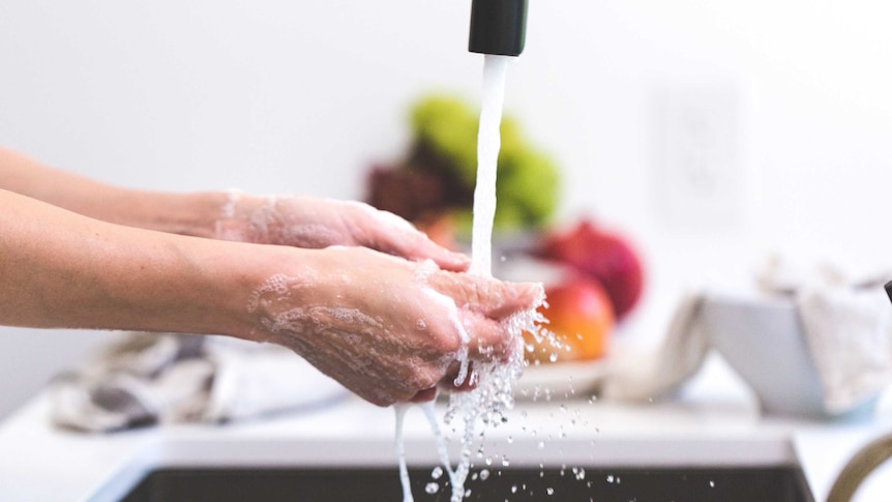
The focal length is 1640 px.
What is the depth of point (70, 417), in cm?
139.4
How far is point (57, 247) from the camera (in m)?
1.011
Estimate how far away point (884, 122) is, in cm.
187.6
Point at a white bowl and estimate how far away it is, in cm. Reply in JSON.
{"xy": [770, 355], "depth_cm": 139.2}
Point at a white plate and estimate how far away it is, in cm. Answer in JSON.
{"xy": [561, 379], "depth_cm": 148.1}
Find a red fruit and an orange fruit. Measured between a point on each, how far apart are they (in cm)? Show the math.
Red fruit: pixel (599, 261), depth ≈ 171.3 cm
Orange fruit: pixel (573, 322), depth ≈ 152.9 cm
Difference in the image plane ≈ 6.9 cm
Depth difference = 171.3 - 152.9 = 18.4 cm
Distance = √(difference in the image plane² + depth difference²) = √(6.9² + 18.4²) = 19.7 cm
